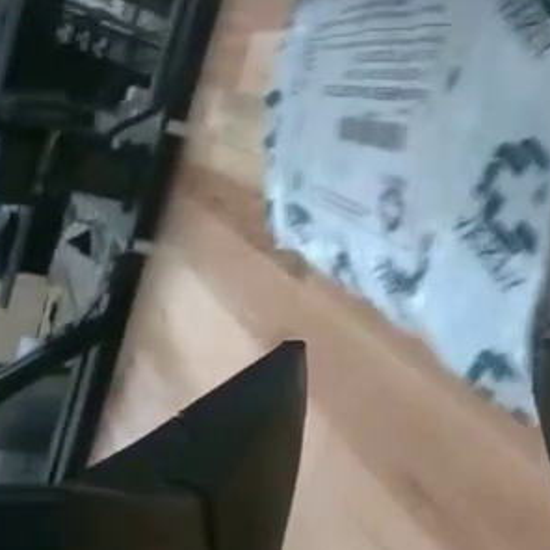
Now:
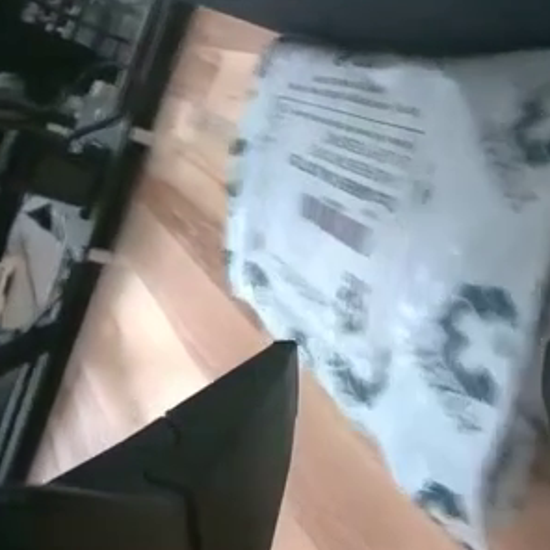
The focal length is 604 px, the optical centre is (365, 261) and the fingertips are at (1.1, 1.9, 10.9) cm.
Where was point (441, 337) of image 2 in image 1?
[480, 203]
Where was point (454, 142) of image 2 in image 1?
[479, 20]
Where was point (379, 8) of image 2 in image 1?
out of view
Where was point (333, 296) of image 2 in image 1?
[373, 202]
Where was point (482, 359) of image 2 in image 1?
[520, 213]
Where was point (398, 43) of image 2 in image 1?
out of view
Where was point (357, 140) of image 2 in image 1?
[387, 50]
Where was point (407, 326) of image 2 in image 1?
[446, 203]
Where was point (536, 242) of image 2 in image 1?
out of view
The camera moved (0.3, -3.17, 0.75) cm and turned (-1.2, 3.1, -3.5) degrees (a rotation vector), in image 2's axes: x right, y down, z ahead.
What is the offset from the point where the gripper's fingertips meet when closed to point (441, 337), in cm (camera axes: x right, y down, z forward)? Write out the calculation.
In image 1: (480, 203)
Lens distortion: small
Without the rotation = (480, 203) rotated by (1.2, -3.1, 3.5) degrees = (450, 197)
Parallax in y = 197 - 337 = -140 px
Pixels from centre = 197 - 261 = -64 px
Depth = (focal length × move down - pixels from centre × move ahead) / parallax = (604 × (-3.17) - (-64) × 0.75) / (-140) = (-1914.68 - (-48)) / (-140) = -1866.68 / (-140) = 13.3 cm
Right of the camera = (x - centre x) × depth / focal length = (441 - 365) × 13.3 / 604 = 1.7 cm
Down from the camera = (y - centre y) × depth / focal length = (337 - 261) × 13.3 / 604 = 1.7 cm
Offset = (right, down, depth) - fingertips = (1.7, 1.7, 13.3) - (1.1, 1.9, 10.9) = (0.6, -0.2, 2.4) cm
Between the fingers? no
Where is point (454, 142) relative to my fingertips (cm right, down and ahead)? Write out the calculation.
In image 1: (479, 20)
Lens distortion: small
Without the rotation = (479, 20) rotated by (1.2, -3.1, 3.5) degrees = (461, 14)
Parallax in y = 14 - 142 = -128 px
Pixels from centre = 14 - 261 = -247 px
Depth = (focal length × move down - pixels from centre × move ahead) / parallax = (604 × (-3.17) - (-247) × 0.75) / (-128) = (-1914.68 - (-185.25)) / (-128) = -1729.43 / (-128) = 13.5 cm
Right of the camera = (x - centre x) × depth / focal length = (454 - 365) × 13.5 / 604 = 2.0 cm
Down from the camera = (y - centre y) × depth / focal length = (142 - 261) × 13.5 / 604 = -2.7 cm
Offset = (right, down, depth) - fingertips = (2.0, -2.7, 13.5) - (1.1, 1.9, 10.9) = (0.9, -4.6, 2.6) cm
Between the fingers? no
